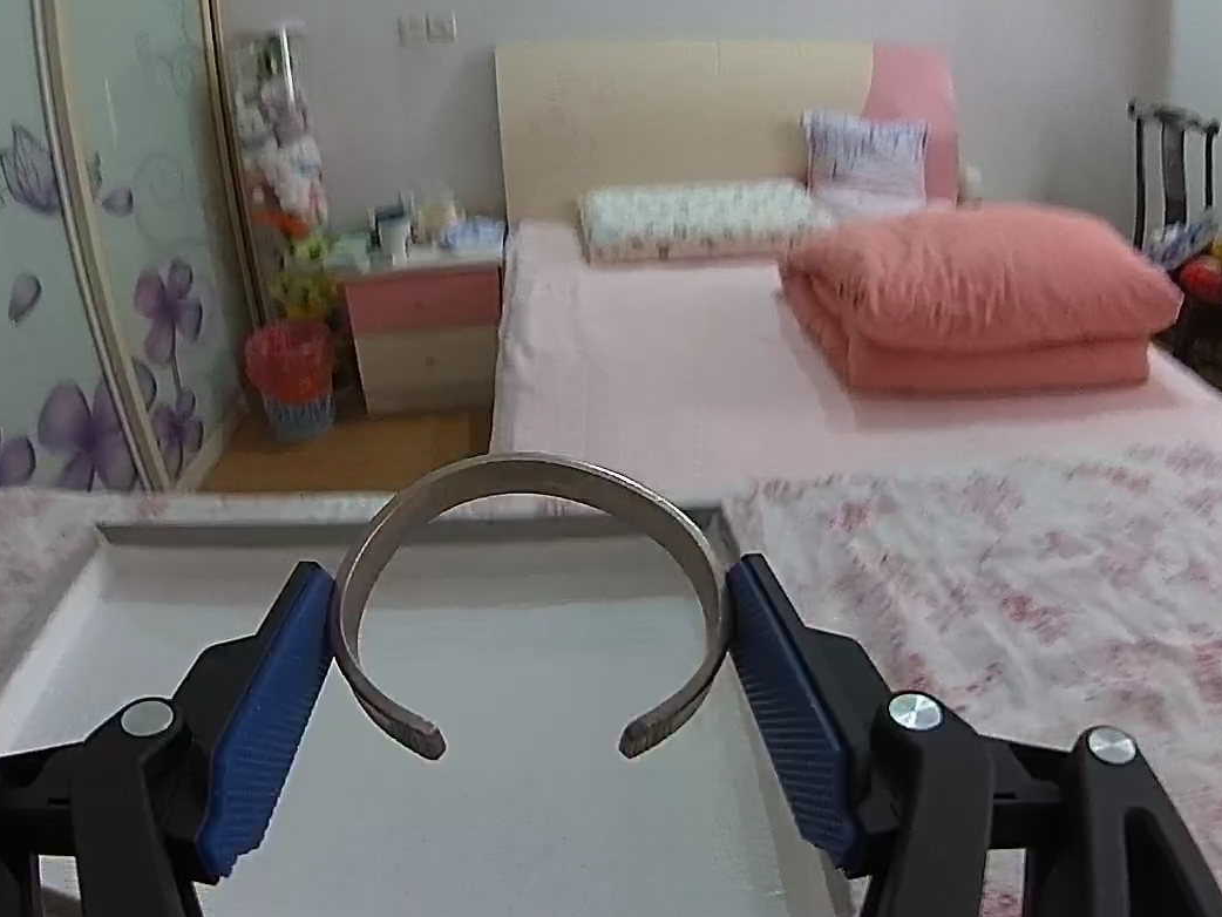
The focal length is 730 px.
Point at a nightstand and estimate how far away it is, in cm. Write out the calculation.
Pixel: (426, 316)
Edge pixels: (417, 251), (430, 409)
Span in pixels = √((430 − 417)² + (409 − 251)²) = 159 px
Actual span ≈ 46.1 cm
Depth = focal length × actual span / span in pixels = 730 × 46.1 / 159 = 211.7 cm
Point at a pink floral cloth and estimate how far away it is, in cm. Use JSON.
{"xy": [1058, 596], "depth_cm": 27.1}
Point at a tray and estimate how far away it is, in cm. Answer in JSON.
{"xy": [530, 860], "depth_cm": 19.9}
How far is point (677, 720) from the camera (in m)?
0.111
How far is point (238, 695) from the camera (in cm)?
7.9
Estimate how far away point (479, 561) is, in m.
0.332
